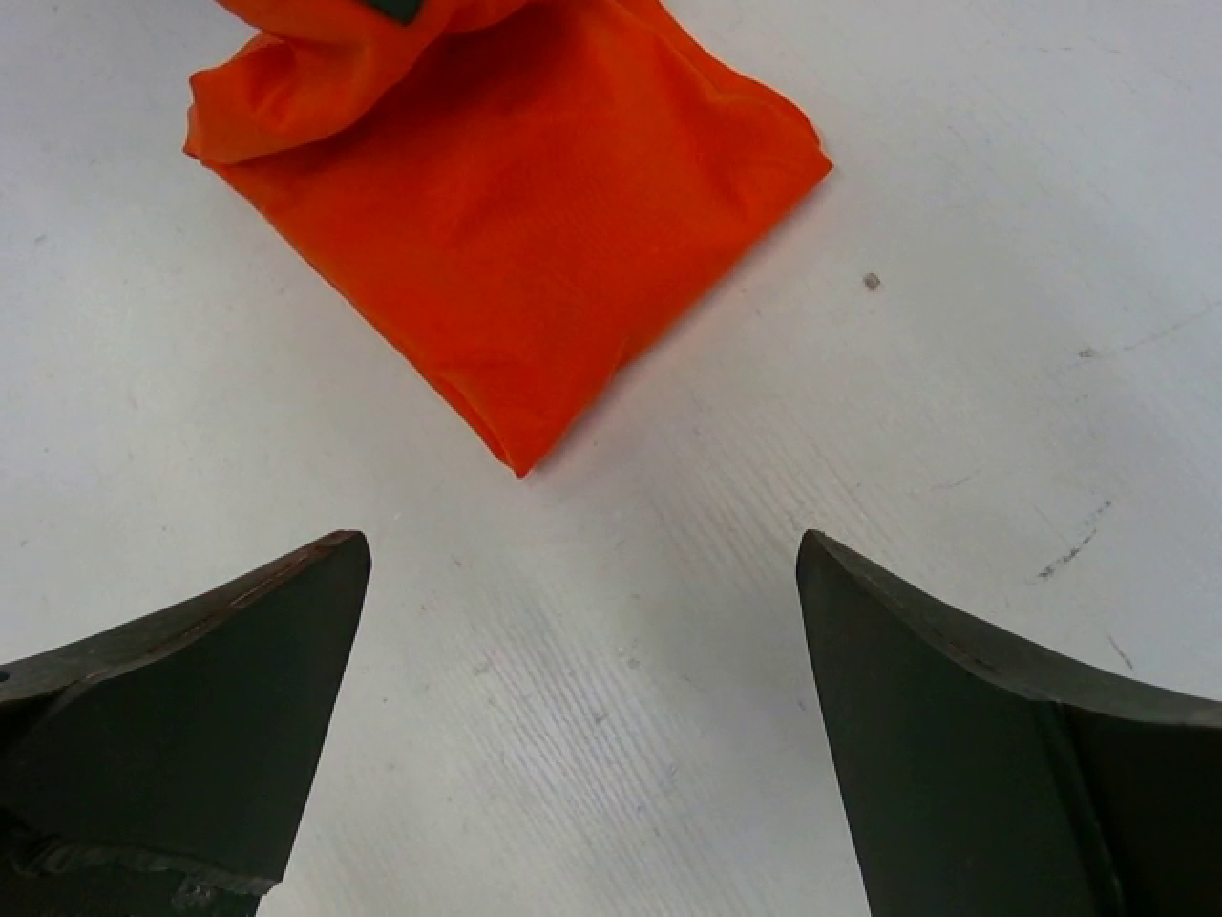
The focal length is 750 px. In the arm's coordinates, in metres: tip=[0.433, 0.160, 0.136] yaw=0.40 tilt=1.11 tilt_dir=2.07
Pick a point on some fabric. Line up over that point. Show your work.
Fabric: pixel (520, 180)
Spot straight below the gripper: (659, 587)
Gap right in the picture ≈ -0.044 m
Gap up in the picture ≈ 0.141 m
Picture right, in the arm's axes = (cos(yaw), sin(yaw)) = (cos(0.40), sin(0.40)) = (0.921, 0.389)
Picture up, in the arm's axes = (-sin(yaw), cos(yaw)) = (-0.389, 0.921)
Move = gap right × picture right + gap up × picture up = -0.044 × (0.921, 0.389) + 0.141 × (-0.389, 0.921) = (-0.095, 0.113) m
Goal = tip + move = (0.433, 0.160) + (-0.095, 0.113) = (0.338, 0.273) m
Distance to move = √((-0.095)² + 0.113²) = 0.148 m
Lined up already (within 0.02 m)? 0.148 ≥ 0.02, so no
